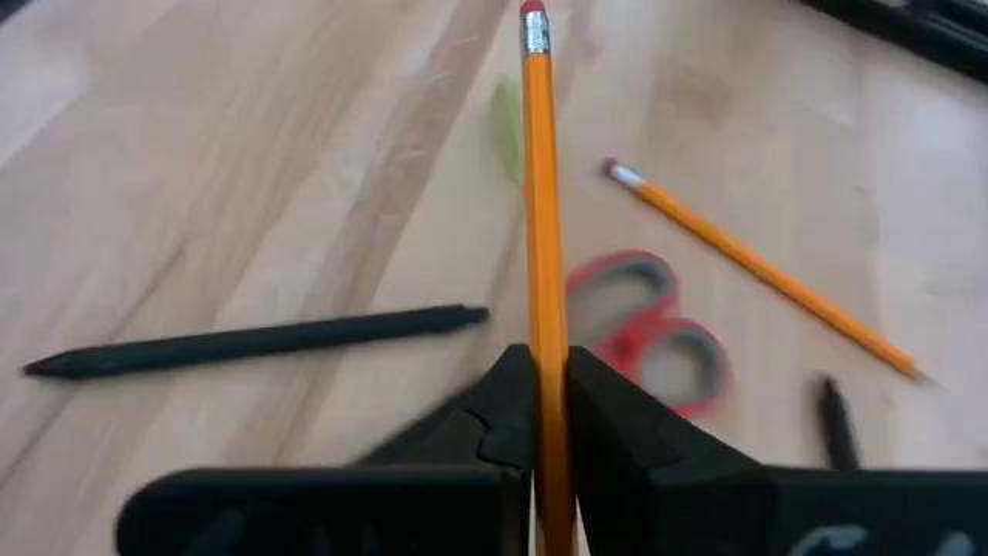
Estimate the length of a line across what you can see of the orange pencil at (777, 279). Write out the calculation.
True size ≈ 18.6 cm
Edge pixels: (606, 163), (923, 377)
Size in the image = √((923 - 606)² + (377 - 163)²) = 382 px
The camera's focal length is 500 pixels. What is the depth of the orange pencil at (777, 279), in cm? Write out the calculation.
Depth = focal length × true size / size in the image = 500 × 18.6 / 382 = 24.3 cm
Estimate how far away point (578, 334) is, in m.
0.205
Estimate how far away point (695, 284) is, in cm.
23.1
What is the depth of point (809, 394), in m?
0.220
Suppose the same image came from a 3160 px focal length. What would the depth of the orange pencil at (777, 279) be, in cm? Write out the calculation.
Depth = focal length × true size / size in the image = 3160 × 18.6 / 382 = 153.9 cm
